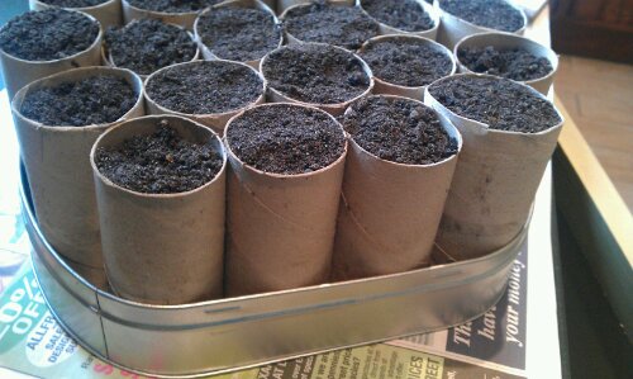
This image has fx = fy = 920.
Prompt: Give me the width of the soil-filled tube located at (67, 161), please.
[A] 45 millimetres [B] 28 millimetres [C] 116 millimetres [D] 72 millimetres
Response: [A]

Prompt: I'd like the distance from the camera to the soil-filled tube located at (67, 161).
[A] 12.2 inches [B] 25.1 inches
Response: [A]

